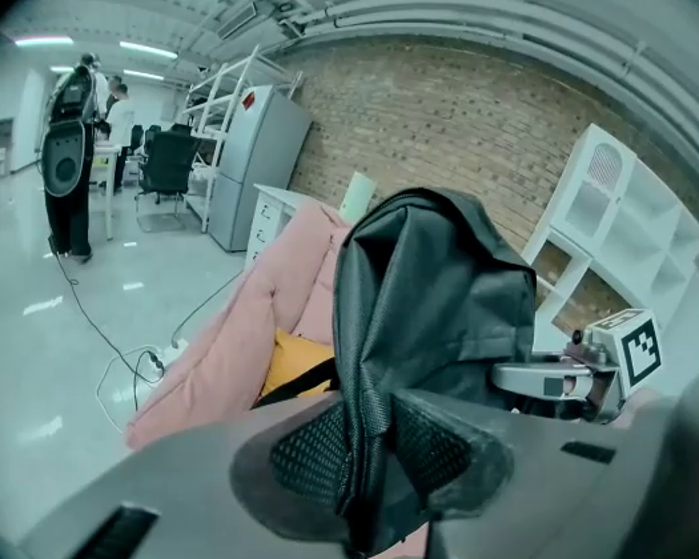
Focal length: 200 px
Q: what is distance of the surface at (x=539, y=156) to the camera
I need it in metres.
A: The surface at (x=539, y=156) is at a depth of 0.82 m.
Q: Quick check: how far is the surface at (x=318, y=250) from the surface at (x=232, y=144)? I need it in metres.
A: The segment joining the surface at (x=318, y=250) and the surface at (x=232, y=144) has a length of 1.81 m.
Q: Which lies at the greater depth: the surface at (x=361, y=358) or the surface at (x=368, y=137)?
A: Comparing the surface at (x=368, y=137) and the surface at (x=361, y=358), the more distant object is the surface at (x=368, y=137).
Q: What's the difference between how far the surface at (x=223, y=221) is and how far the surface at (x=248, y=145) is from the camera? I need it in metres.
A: The front-to-back separation from the surface at (x=248, y=145) back to the surface at (x=223, y=221) is 0.36 m.
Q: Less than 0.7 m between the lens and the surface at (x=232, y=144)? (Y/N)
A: N
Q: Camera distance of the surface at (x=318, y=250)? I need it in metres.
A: The camera is separated from the surface at (x=318, y=250) by 0.59 m.
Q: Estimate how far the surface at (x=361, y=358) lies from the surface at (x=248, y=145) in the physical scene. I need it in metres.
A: The distance separating the surface at (x=248, y=145) and the surface at (x=361, y=358) is roughly 1.94 m.
